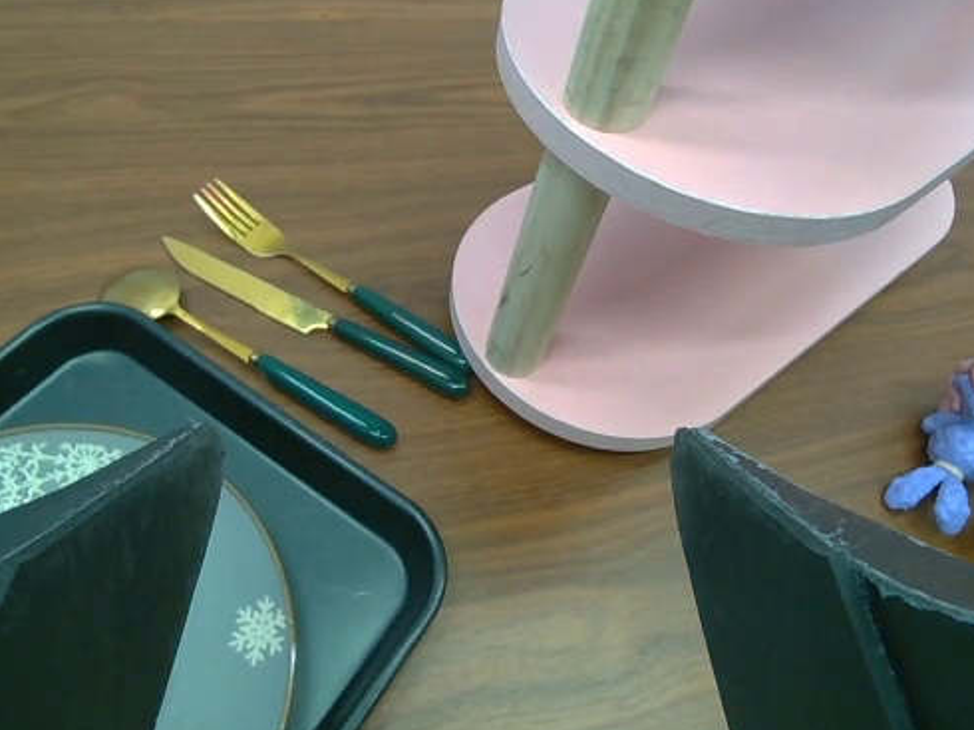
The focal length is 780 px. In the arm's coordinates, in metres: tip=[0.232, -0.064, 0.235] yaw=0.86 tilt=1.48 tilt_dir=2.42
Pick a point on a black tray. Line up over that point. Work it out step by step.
Black tray: pixel (362, 555)
Spot straight below the gripper: (397, 673)
Offset right in the picture ≈ -0.018 m
Offset up in the picture ≈ 0.055 m
Picture right, in the arm's axes = (cos(yaw), sin(yaw)) = (cos(0.86), sin(0.86)) = (0.652, 0.758)
Picture up, in the arm's axes = (-sin(yaw), cos(yaw)) = (-0.758, 0.652)
Move = offset right · picture right + offset up · picture up = -0.018 · (0.652, 0.758) + 0.055 · (-0.758, 0.652) = (-0.053, 0.022) m
New position = tip + move = (0.232, -0.064) + (-0.053, 0.022) = (0.179, -0.042) m
Length of the move = √((-0.053)² + 0.022²) = 0.057 m
Already lined up (within 0.02 m)? 0.057 ≥ 0.02, so no
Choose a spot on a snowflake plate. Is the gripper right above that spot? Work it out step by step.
Snowflake plate: pixel (225, 707)
Spot straight below the gripper: (397, 673)
Offset right in the picture ≈ -0.065 m
Offset up in the picture ≈ -0.013 m
Picture right, in the arm's axes = (cos(yaw), sin(yaw)) = (cos(0.86), sin(0.86)) = (0.652, 0.758)
Picture up, in the arm's axes = (-sin(yaw), cos(yaw)) = (-0.758, 0.652)
Move = offset right · picture right + offset up · picture up = -0.065 · (0.652, 0.758) + (-0.013) · (-0.758, 0.652) = (-0.033, -0.058) m
New position = tip + move = (0.232, -0.064) + (-0.033, -0.058) = (0.199, -0.122) m
Length of the move = √((-0.033)² + (-0.058)²) = 0.067 m
Lined up (within 0.02 m)? 0.067 ≥ 0.02, so no
